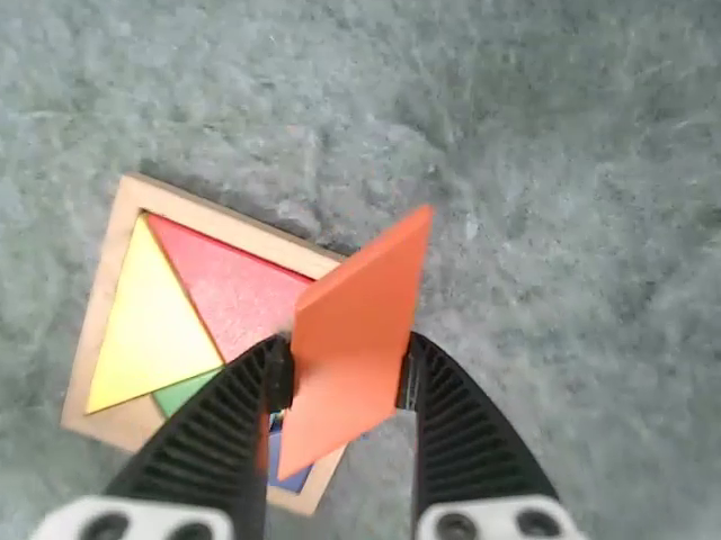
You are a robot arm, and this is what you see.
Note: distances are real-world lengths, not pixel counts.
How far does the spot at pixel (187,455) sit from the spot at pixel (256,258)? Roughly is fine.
0.12 m.
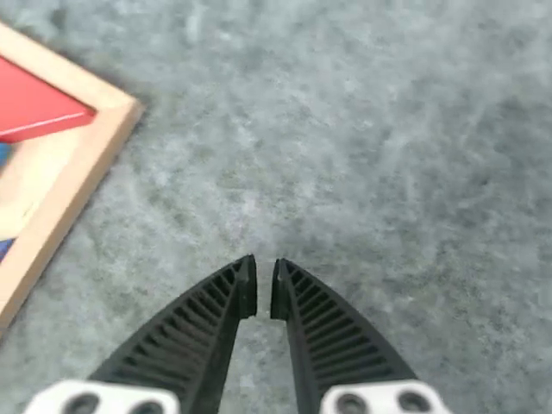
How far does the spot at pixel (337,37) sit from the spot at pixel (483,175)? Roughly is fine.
0.08 m.
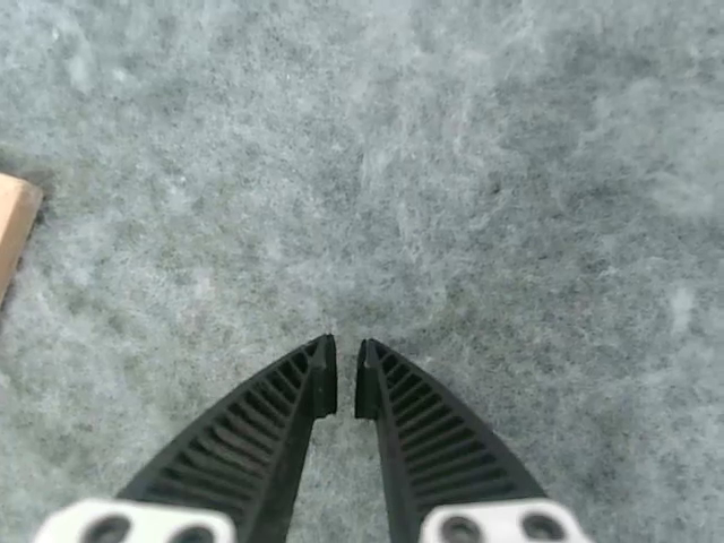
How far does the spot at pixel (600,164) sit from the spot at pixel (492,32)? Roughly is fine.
0.05 m.
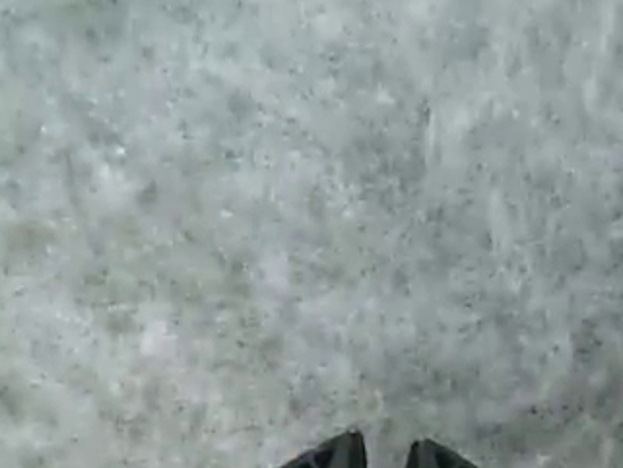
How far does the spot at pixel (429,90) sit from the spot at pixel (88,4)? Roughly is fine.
0.06 m.
